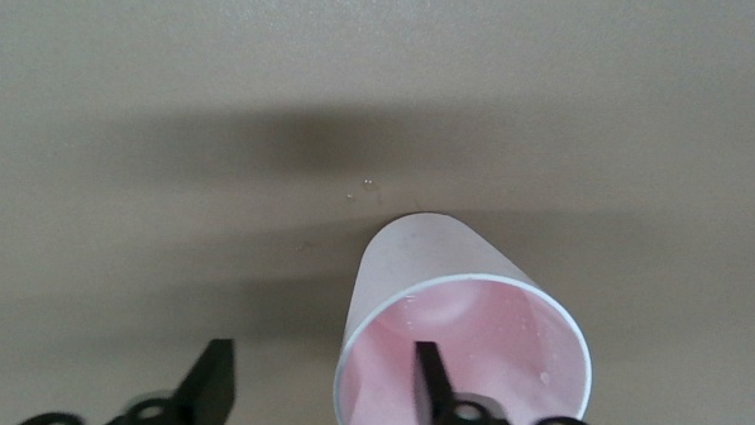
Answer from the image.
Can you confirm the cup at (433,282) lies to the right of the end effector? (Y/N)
Y.
